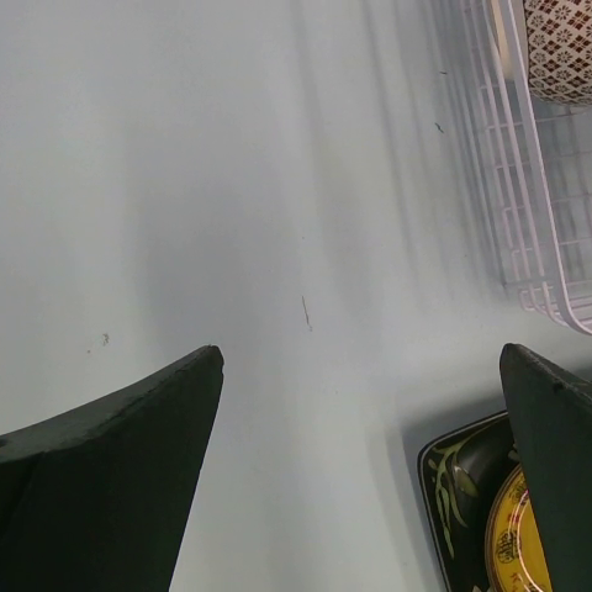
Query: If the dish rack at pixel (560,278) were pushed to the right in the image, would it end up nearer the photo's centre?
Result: No.
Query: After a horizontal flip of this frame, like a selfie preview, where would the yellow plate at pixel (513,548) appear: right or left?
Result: Left.
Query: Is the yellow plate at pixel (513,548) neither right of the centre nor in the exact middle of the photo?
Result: No.
